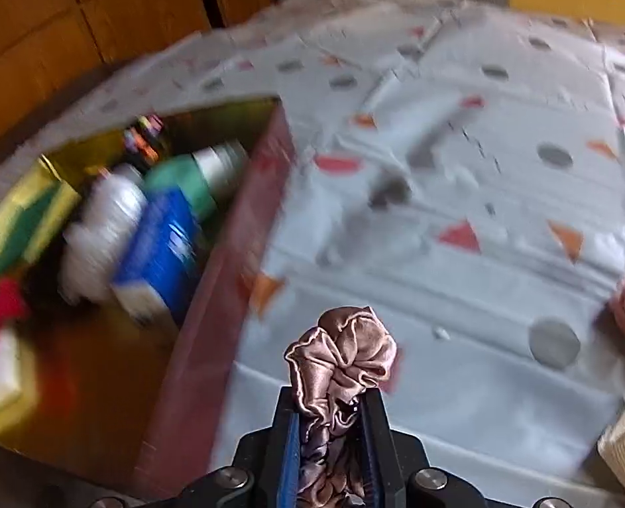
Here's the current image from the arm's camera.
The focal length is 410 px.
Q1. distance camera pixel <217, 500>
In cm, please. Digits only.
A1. 6.3

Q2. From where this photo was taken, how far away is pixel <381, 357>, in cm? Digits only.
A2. 10.6

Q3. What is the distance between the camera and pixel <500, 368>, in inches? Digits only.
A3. 7.0

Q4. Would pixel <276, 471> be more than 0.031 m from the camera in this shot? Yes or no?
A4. yes

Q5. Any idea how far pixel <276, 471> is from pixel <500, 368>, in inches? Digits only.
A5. 5.7

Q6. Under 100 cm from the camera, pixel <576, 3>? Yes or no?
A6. yes

